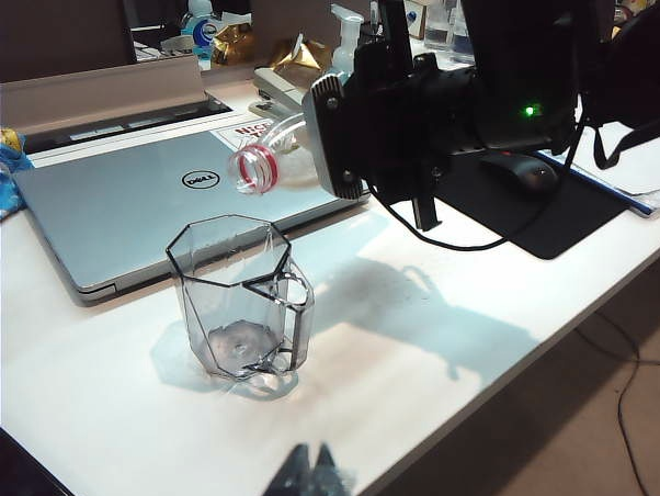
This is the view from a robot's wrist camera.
The bottle near (269, 165): how far in front of the fingers, along the direction the hand points?
=> Close to 10.4 inches.
For alignment with the bottle near (269, 165), would you move the gripper left or right?
=> Left, judging by the image.
